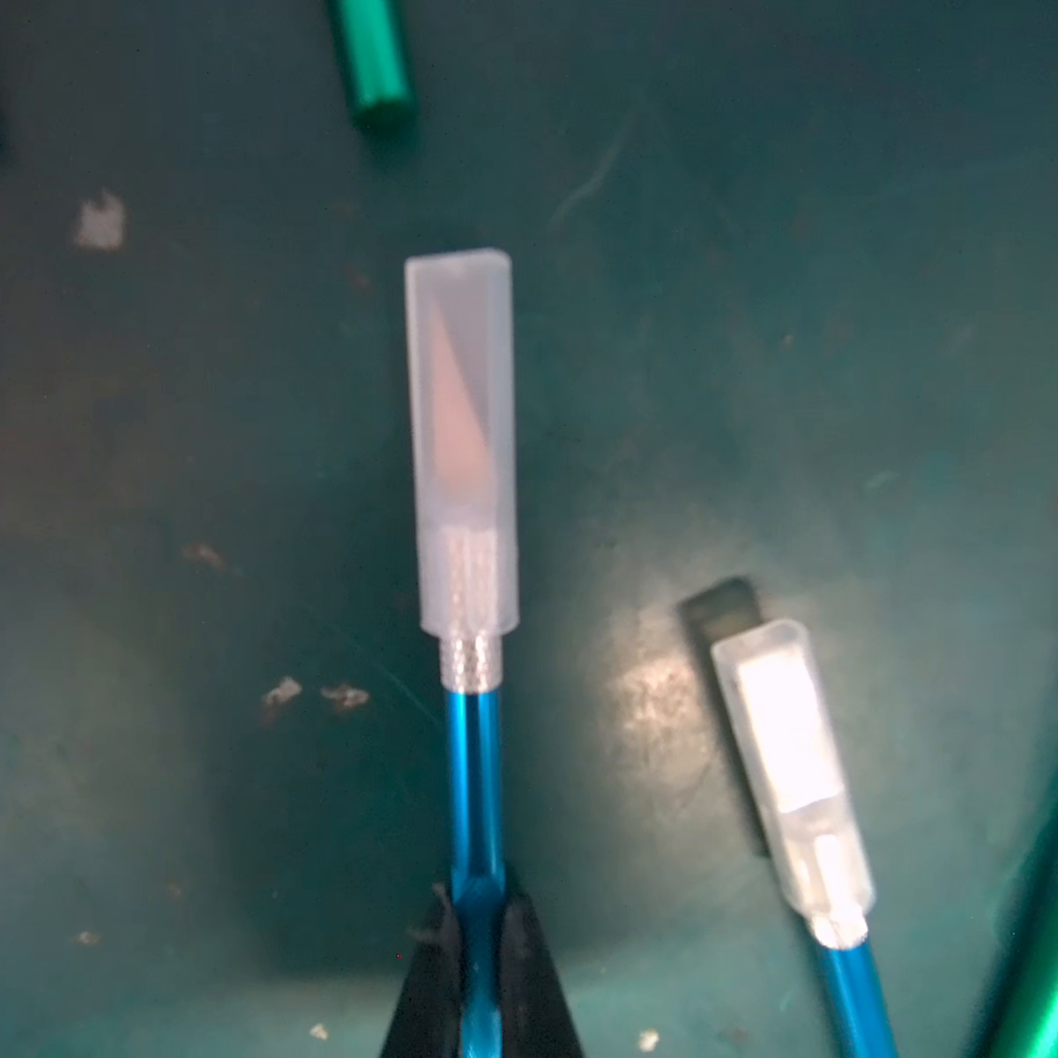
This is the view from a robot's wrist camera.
the translucent whitish plastic cap located at (764, 659) max extent (centimeters): 4.9
the translucent whitish plastic cap located at (764, 659) depth estimate (centimeters): 7.9
